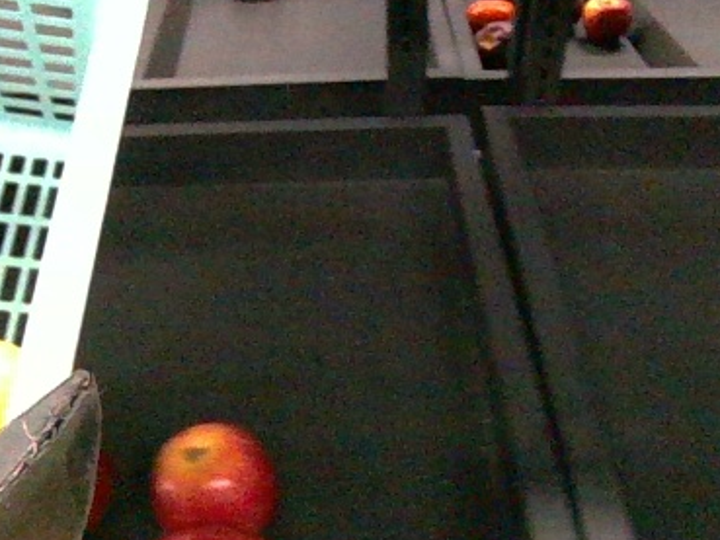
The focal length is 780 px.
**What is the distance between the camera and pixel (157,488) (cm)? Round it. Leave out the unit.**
50

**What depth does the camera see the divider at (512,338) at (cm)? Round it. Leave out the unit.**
63

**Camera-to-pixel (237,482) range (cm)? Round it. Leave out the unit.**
50

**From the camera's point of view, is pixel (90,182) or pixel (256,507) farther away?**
pixel (256,507)

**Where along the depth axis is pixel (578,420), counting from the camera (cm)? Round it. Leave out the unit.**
55

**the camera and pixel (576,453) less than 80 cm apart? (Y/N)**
Y

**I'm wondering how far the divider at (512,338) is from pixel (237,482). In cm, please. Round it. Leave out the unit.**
25

